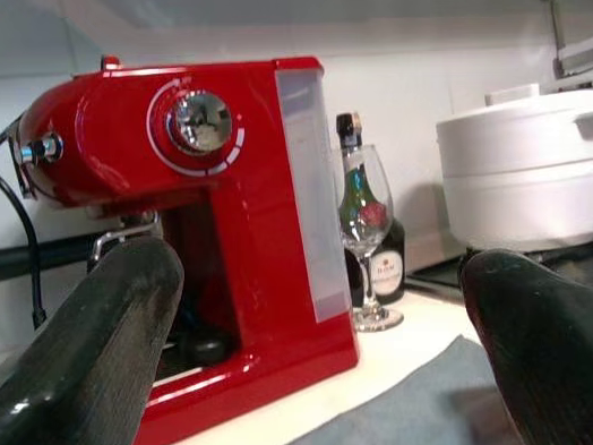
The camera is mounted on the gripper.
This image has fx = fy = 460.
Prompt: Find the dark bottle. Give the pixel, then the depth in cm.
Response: column 377, row 250, 56.7 cm

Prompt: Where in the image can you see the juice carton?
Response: I'd need a view that shows the juice carton, and this one doesn't.

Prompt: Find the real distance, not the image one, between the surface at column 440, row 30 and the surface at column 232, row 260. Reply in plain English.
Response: Close to 63.8 cm.

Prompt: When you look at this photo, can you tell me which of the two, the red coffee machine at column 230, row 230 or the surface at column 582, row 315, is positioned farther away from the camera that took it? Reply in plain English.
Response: Looks like the red coffee machine at column 230, row 230.

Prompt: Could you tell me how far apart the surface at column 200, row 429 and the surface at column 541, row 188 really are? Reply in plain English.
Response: approx 43.8 cm

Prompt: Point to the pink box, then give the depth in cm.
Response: No pink box in view, so I can't say.

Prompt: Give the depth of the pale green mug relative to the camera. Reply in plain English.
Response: I don't see a pale green mug.

